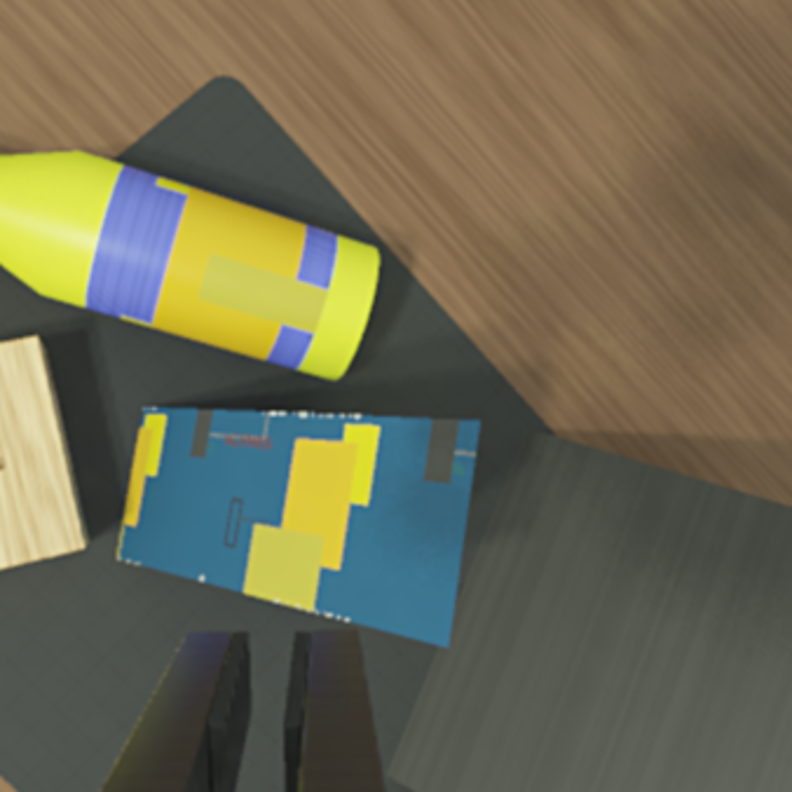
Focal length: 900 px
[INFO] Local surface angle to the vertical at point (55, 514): 90°
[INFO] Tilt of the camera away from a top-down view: 18°
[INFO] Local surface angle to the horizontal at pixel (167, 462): 58°
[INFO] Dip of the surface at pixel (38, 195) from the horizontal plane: 22°
